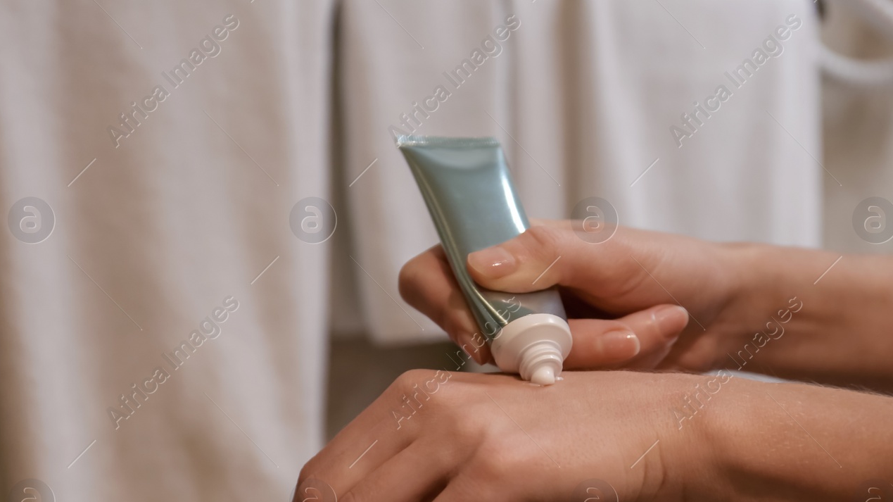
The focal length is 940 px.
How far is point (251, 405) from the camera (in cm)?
45.7
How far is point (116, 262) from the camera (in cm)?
44.6
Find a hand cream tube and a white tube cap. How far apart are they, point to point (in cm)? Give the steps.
Hand cream tube: at (485, 224), depth ≈ 36.8 cm
White tube cap: at (534, 347), depth ≈ 34.5 cm
Difference in the image plane ≈ 5.1 cm
Depth difference = 36.8 - 34.5 = 2.3 cm
Straight-line distance = √(difference in the image plane² + depth difference²) = √(5.1² + 2.3²) = 5.6 cm
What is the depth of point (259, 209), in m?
0.457
